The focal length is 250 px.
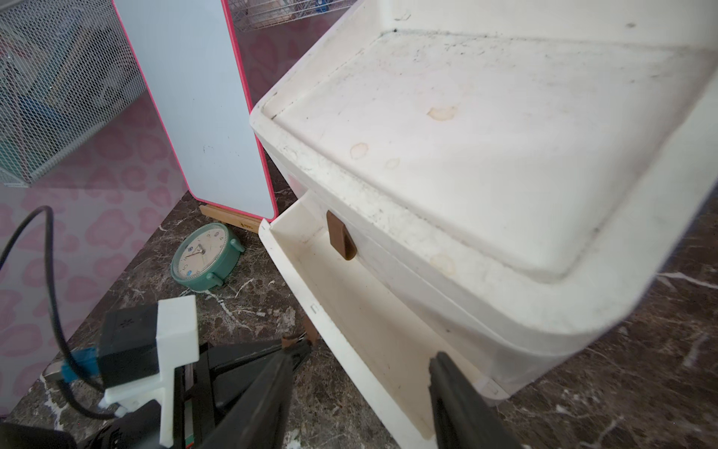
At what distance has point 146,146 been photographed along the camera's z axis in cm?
64.1

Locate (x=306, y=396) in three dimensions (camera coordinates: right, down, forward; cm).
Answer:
(-6.3, 20.2, 31.8)

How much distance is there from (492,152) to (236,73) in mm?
342

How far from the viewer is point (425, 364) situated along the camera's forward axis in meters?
0.218

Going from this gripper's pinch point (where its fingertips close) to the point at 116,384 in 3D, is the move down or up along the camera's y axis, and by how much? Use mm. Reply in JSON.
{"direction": "down", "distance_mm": 33}

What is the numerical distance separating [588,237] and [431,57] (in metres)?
0.178

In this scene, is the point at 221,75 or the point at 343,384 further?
the point at 221,75

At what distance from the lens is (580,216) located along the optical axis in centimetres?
10.1

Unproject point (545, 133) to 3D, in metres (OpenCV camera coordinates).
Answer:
(0.098, -0.044, 0.130)

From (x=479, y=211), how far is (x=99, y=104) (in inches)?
27.31

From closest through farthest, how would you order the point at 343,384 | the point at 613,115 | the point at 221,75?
the point at 613,115 < the point at 343,384 < the point at 221,75

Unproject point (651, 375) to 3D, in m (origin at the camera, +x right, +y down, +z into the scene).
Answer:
(0.284, 0.135, 0.241)

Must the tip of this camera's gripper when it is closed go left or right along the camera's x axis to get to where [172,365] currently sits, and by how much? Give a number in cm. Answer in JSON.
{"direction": "left", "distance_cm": 11.2}

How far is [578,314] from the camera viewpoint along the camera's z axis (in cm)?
7.5

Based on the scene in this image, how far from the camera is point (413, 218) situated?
4.38 inches

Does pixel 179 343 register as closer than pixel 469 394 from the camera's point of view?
No

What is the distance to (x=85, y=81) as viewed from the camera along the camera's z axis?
457mm

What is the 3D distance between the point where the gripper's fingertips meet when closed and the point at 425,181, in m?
0.091

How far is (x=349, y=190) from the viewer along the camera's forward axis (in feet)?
0.441

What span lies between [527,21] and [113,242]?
831mm

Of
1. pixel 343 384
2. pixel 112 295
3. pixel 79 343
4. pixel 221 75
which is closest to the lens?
pixel 343 384

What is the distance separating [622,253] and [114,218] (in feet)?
2.738

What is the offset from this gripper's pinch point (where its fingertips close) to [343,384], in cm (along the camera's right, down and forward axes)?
(-1.7, 13.5, 21.8)

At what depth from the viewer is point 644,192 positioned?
83 millimetres

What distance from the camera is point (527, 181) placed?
0.385 ft

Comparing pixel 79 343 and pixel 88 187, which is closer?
pixel 79 343

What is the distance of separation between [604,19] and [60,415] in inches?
31.08
